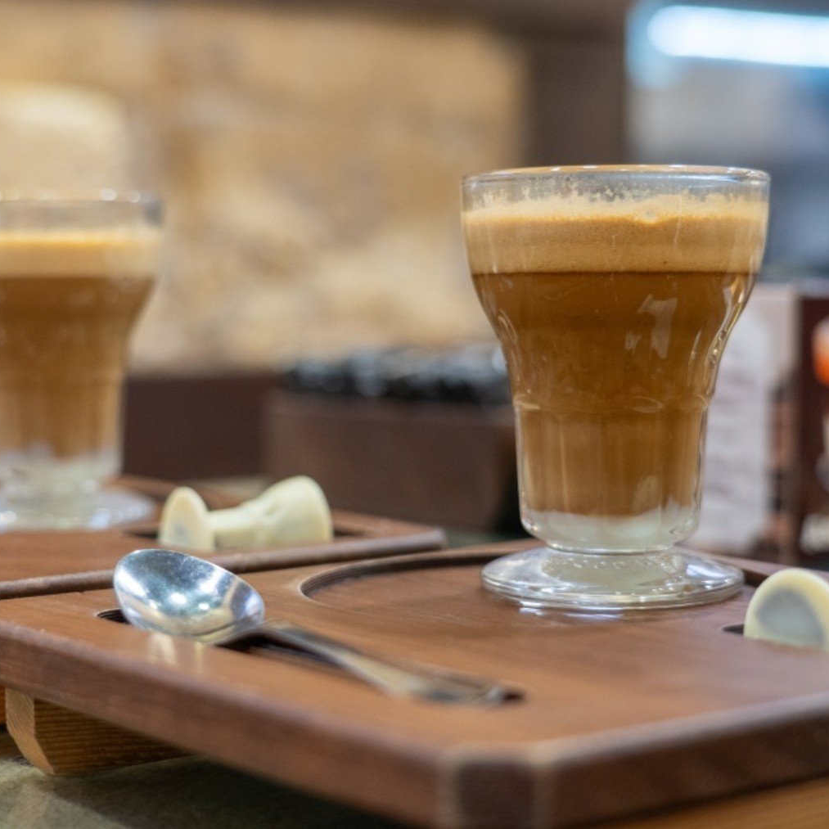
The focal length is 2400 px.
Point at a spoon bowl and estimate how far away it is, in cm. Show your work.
Location: (185, 596)
Edge pixels: (116, 578), (262, 616)
Size in pixels = sqrt((262 - 116)^2 + (616 - 578)^2) = 151 px
True size: about 3.1 cm
Distance = focal length * true size / size in pixels = 2400 * 3.1 / 151 = 49.3 cm
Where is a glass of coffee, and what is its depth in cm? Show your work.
Location: (614, 364)
Edge pixels: (605, 607), (619, 169)
Size in pixels = sqrt((619 - 605)^2 + (607 - 169)^2) = 438 px
True size: about 10.0 cm
Distance = focal length * true size / size in pixels = 2400 * 10.0 / 438 = 54.8 cm
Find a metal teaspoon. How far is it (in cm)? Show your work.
Location: (241, 617)
Edge pixels: (118, 573), (494, 703)
Size in pixels = sqrt((494 - 118)^2 + (703 - 573)^2) = 398 px
True size: about 8.2 cm
Distance = focal length * true size / size in pixels = 2400 * 8.2 / 398 = 49.4 cm
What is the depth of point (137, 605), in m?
0.500
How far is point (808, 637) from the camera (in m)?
0.486
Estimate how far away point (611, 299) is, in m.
0.540
